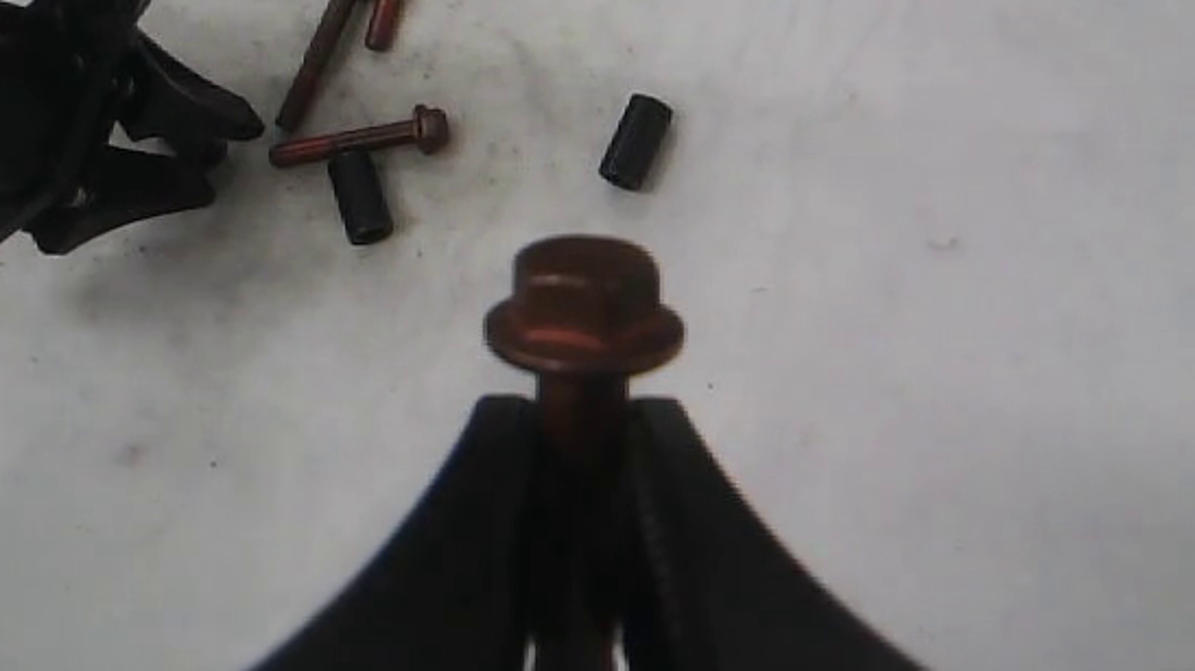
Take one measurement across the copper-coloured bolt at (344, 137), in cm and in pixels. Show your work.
Physical size ≈ 7.0 cm
Opposite edges: (283, 143), (448, 127)
Size in pixels = √((448 - 283)² + (143 - 127)²) = 166 px
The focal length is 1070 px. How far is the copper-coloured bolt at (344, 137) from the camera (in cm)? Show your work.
Depth = focal length × physical size / size in pixels = 1070 × 7.0 / 166 = 45.1 cm
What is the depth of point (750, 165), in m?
0.407
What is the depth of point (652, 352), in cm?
10.1
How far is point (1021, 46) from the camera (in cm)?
40.3
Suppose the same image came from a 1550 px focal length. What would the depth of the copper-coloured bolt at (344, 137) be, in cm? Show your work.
Depth = focal length × physical size / size in pixels = 1550 × 7.0 / 166 = 65.4 cm
